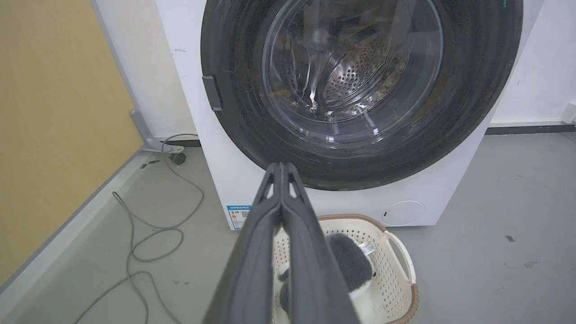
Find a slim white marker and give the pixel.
no slim white marker visible
Find the distance between the spot at pixel <171, 73> and the door at <351, 71>. No need to be exact. Write numbers in words.
eighty-three centimetres
Locate a yellow wall panel with one point.
<54, 112>
What's the depth to the spot at pixel <333, 186>? No need to be exact. Write numbers in words.
forty-nine centimetres
